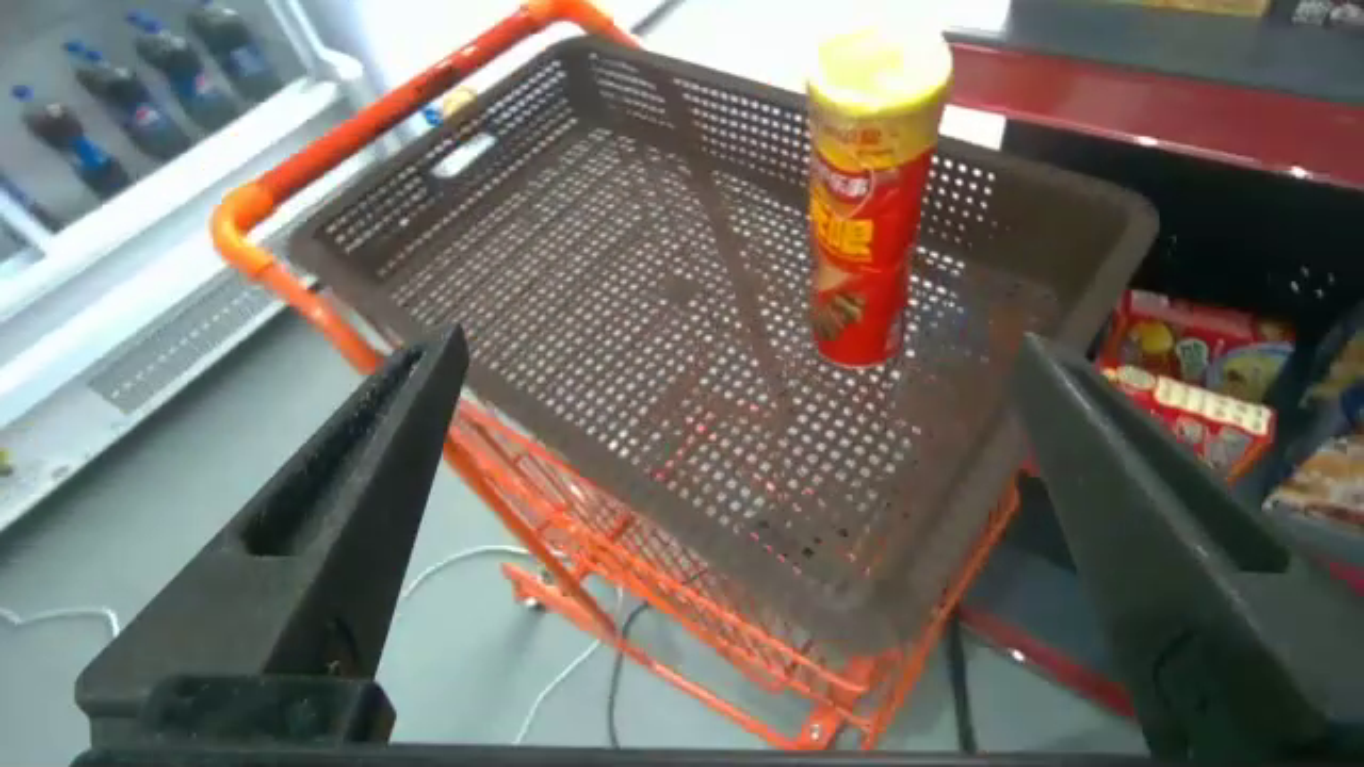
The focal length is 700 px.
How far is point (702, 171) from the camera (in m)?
0.597
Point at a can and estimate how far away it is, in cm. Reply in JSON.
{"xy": [883, 75], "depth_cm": 31.4}
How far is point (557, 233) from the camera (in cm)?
59.3
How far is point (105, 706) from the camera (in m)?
0.064
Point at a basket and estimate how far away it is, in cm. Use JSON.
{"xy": [580, 224], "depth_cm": 59.2}
